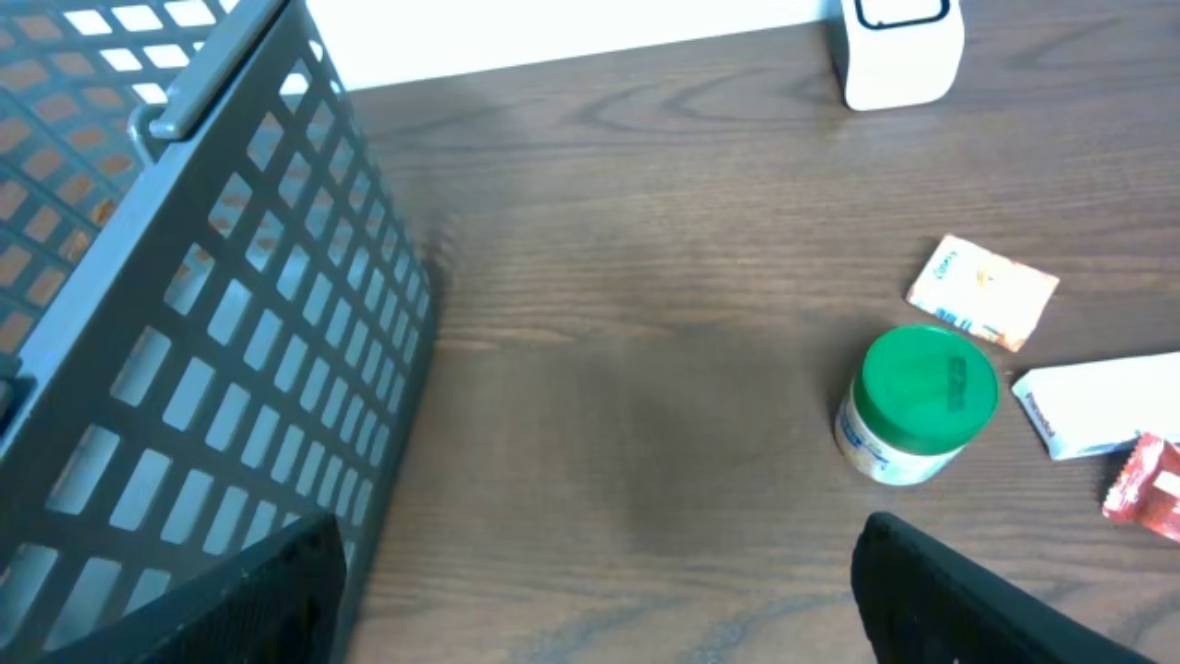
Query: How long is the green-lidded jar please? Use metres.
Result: About 0.096 m
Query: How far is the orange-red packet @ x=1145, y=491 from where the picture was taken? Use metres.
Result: About 0.325 m
